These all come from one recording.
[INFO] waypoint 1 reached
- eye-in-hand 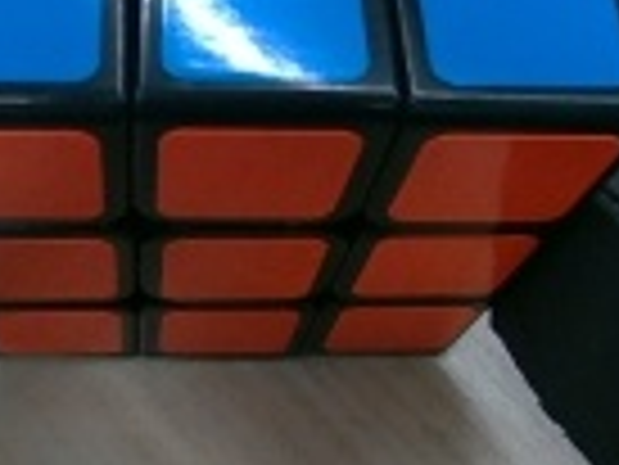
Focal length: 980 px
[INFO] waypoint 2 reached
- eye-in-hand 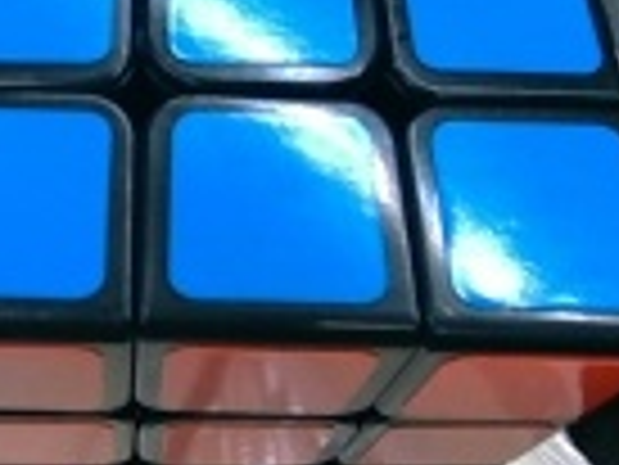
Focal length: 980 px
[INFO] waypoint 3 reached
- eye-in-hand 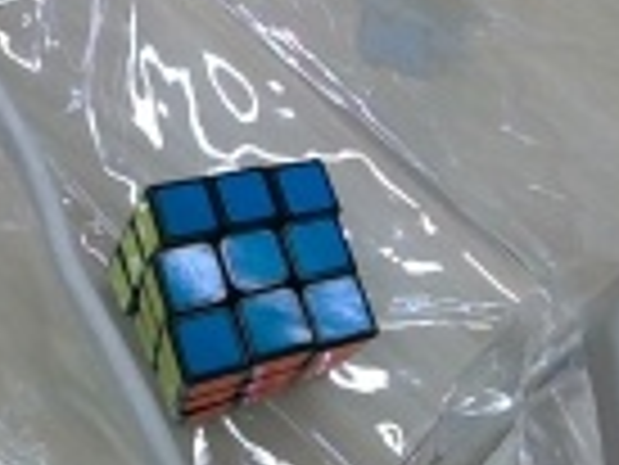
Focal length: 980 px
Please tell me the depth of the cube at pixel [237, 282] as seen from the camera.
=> around 273 mm
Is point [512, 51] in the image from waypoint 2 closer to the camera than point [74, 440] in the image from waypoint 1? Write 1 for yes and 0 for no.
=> 1
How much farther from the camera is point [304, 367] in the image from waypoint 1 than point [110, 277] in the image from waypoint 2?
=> 52 mm
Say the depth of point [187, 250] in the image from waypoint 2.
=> around 69 mm
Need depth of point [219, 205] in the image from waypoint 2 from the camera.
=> around 71 mm
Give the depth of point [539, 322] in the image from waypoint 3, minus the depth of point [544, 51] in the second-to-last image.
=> 274 mm
